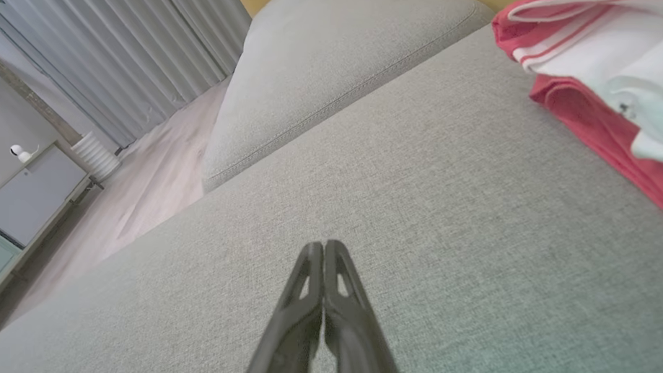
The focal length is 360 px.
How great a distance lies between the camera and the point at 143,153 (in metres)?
2.935

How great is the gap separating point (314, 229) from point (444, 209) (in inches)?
3.27

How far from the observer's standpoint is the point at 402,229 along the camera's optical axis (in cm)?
19.3

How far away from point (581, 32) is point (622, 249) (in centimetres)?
10.3

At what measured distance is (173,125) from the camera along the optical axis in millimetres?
3180

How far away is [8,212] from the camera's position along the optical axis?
2.000 meters

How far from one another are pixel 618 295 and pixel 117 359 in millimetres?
293

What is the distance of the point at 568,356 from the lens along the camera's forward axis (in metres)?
0.117

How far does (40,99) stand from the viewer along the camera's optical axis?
283.5cm

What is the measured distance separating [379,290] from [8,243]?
2565 mm

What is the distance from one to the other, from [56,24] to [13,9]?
34.6 cm

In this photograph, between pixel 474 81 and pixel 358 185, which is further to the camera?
pixel 474 81

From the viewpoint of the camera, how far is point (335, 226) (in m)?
0.223

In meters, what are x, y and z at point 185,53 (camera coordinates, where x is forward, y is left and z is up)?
(3.382, 1.355, 1.222)

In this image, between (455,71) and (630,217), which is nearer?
(630,217)

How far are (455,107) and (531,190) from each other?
0.350 feet

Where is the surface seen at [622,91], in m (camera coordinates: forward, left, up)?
(0.140, -0.111, 0.036)

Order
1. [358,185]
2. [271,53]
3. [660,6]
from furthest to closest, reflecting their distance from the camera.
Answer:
1. [271,53]
2. [358,185]
3. [660,6]

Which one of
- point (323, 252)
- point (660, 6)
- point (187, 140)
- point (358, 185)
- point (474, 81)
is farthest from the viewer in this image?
point (187, 140)

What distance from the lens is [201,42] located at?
3.352 meters

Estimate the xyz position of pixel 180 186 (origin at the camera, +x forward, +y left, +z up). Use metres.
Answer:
(1.780, 0.759, -0.001)

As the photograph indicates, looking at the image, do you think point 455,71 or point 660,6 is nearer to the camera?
point 660,6

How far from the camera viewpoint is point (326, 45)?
2.230ft
